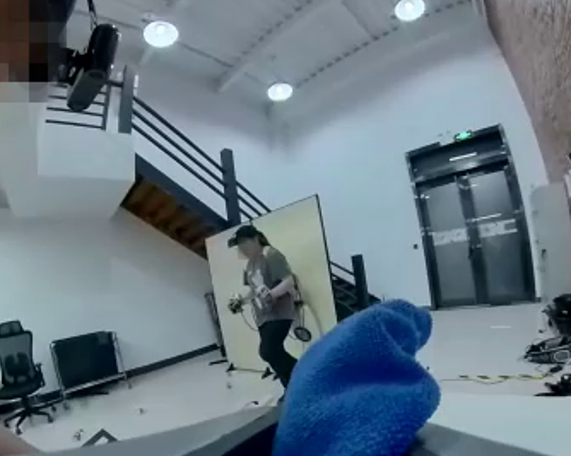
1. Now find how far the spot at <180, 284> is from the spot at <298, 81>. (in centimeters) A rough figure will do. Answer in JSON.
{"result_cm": 577}
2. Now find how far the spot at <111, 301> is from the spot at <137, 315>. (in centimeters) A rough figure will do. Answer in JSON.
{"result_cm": 46}
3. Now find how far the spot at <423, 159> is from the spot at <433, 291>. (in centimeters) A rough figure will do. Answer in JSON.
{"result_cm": 269}
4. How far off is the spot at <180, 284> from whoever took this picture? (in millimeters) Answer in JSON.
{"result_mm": 4444}
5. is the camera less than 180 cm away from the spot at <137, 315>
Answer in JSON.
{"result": false}
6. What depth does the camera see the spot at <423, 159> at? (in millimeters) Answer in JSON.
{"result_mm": 4887}
